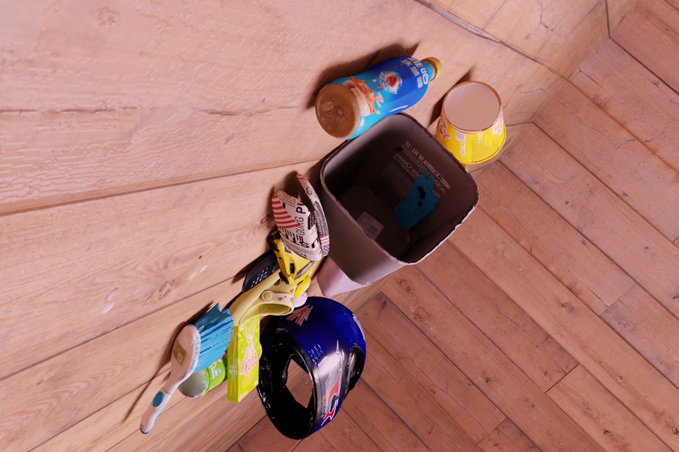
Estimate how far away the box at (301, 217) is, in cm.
83.3
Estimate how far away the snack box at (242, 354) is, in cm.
112.5
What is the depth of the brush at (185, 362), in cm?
98.8
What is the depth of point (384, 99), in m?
0.682
